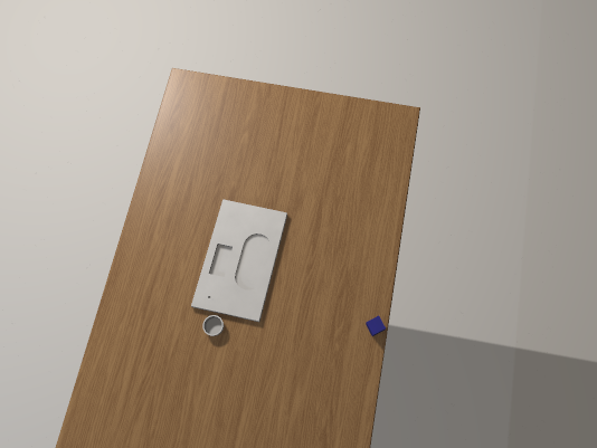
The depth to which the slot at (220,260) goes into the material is 7 millimeters.
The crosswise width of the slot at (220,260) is 29 millimeters.
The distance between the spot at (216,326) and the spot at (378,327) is 285 millimeters.
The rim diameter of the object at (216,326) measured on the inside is 31 millimeters.
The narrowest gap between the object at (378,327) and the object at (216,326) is 249 millimeters.
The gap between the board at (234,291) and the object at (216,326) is 7 millimeters.
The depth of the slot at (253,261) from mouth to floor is 4 millimeters.
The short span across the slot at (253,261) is 51 millimeters.
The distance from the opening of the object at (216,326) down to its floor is 13 millimeters.
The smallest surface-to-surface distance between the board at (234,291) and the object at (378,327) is 184 millimeters.
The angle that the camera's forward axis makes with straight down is 18°.
